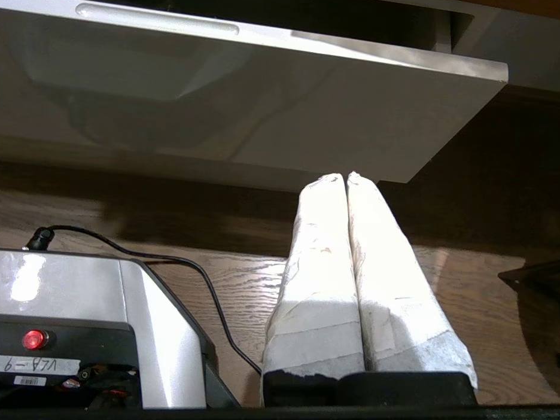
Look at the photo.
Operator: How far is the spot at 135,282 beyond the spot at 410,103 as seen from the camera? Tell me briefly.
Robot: About 10.7 centimetres further away.
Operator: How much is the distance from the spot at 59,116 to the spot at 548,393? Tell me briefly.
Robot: roughly 109.6 centimetres
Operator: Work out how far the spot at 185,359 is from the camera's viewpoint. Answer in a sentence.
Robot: That's 57.6 centimetres.
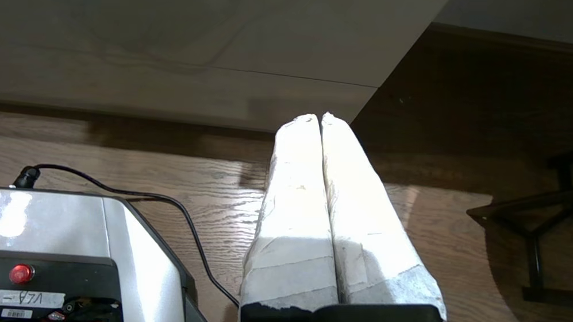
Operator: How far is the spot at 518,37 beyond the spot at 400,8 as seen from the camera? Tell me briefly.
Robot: About 62.0 centimetres further away.
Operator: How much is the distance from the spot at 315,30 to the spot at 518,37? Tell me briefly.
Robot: roughly 85.1 centimetres
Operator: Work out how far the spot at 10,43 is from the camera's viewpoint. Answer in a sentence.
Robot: That's 57.3 centimetres.
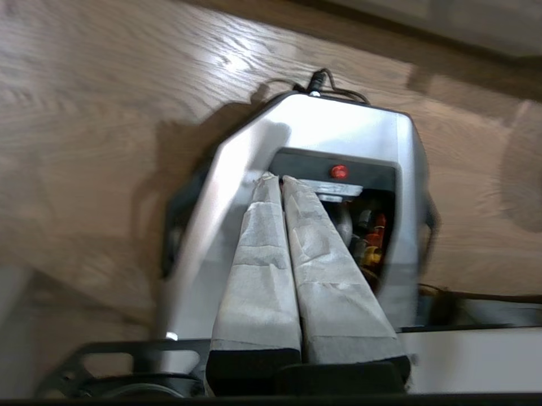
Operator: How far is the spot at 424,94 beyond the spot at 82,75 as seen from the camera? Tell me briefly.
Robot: About 26.6 centimetres further away.
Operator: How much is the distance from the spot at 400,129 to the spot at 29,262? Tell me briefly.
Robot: roughly 85.3 centimetres
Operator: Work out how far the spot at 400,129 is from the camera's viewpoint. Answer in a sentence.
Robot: That's 71.5 centimetres.
